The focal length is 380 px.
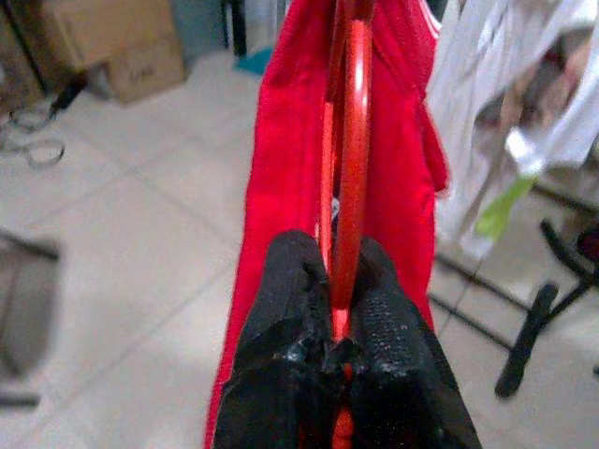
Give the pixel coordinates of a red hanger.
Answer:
(351,168)

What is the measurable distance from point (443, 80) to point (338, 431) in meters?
0.819

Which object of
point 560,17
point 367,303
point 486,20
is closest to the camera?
point 367,303

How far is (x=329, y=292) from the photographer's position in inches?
2.78

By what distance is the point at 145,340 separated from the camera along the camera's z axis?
2.830 feet

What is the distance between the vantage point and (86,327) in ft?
2.881

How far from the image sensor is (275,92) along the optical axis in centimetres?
13.7

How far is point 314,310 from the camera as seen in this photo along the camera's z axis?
6.4 cm

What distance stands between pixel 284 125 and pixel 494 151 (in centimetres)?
57.1

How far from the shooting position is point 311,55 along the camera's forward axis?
0.435ft

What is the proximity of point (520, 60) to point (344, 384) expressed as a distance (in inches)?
24.07

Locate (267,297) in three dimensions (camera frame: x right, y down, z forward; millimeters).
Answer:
(-6, 14, 67)

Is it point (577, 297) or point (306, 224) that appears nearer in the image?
point (306, 224)

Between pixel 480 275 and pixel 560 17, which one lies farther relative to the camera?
pixel 480 275

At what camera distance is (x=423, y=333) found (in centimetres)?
6.6

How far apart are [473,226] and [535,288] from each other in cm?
38.4

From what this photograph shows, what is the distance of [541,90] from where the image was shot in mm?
490

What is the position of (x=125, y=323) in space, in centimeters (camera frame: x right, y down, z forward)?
(-40.6, 24.1, 88.7)
